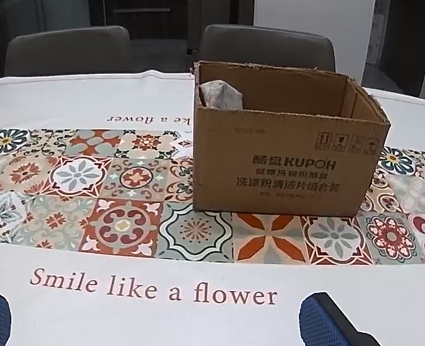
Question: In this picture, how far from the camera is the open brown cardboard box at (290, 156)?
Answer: Approx. 406 mm

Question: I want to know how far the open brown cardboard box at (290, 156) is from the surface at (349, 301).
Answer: Approx. 180 mm

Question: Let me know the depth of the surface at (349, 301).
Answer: Approx. 362 mm

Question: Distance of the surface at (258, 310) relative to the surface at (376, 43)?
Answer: Approx. 3966 mm

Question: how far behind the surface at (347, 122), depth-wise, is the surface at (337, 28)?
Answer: Approx. 1167 mm

